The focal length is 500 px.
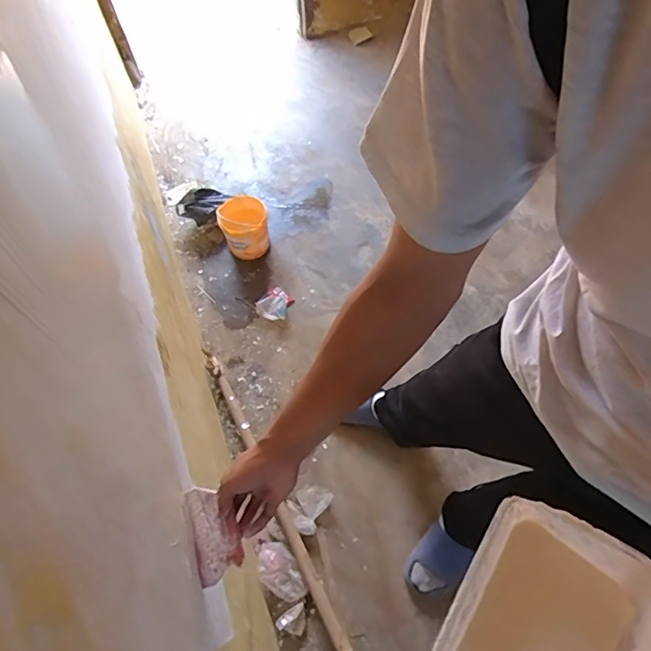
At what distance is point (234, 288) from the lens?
1.576 metres

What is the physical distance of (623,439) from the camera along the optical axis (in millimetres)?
432

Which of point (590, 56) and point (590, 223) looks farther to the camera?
point (590, 223)

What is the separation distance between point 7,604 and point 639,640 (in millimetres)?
387

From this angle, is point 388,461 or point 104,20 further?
point 104,20

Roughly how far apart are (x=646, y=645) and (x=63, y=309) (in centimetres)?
142.3

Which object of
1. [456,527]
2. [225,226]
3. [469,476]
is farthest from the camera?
[225,226]

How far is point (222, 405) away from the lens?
1.398 meters

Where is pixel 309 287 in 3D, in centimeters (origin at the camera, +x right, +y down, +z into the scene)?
(-5.1, -12.1, 157.8)

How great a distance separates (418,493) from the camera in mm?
1304

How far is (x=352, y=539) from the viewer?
49.22 inches

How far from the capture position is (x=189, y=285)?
5.144ft

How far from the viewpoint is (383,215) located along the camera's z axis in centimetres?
167.3

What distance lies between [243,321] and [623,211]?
4.321 ft

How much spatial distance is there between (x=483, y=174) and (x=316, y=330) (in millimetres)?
1216

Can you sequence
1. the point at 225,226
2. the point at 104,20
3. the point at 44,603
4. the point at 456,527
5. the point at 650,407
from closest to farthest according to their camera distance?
the point at 44,603, the point at 650,407, the point at 456,527, the point at 225,226, the point at 104,20

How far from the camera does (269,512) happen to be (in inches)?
25.41

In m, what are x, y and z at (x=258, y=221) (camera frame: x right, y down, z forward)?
(-0.203, -0.317, 1.505)

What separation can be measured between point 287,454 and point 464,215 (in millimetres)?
346

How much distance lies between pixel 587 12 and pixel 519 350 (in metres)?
0.383

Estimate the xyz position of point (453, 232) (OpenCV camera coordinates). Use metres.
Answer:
(0.089, -0.065, 0.353)

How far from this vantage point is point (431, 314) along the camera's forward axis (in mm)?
454

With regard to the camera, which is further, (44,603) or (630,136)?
(44,603)
